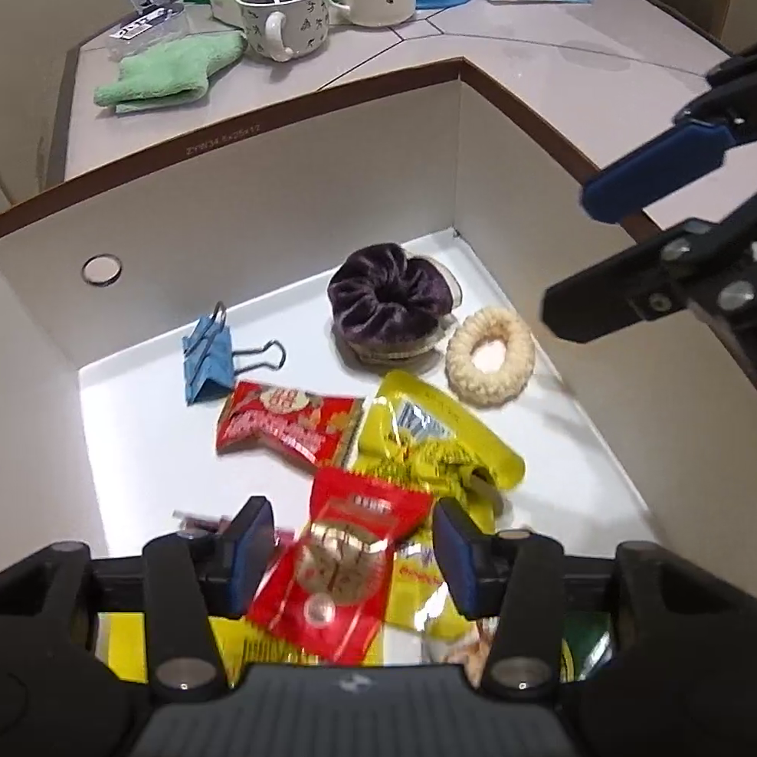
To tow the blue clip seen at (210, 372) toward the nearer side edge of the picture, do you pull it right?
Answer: no
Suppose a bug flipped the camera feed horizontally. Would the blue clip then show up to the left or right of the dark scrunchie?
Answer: right
